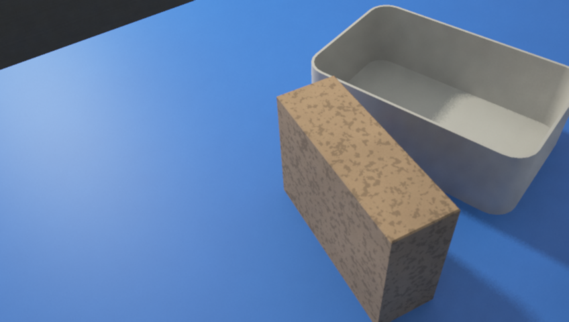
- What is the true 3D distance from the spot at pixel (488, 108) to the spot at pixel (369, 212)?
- 22.3 cm
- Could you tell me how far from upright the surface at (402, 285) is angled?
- 0°
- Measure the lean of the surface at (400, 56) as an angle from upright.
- 0°
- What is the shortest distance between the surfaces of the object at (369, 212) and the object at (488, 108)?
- 3.0 cm
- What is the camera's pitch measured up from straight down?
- 43°
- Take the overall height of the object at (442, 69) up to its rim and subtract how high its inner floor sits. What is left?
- 5.5 cm
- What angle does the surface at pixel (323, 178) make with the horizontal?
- 90°
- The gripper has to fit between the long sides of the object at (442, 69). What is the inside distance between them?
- 10.4 cm
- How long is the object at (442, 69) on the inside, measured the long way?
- 16.6 cm
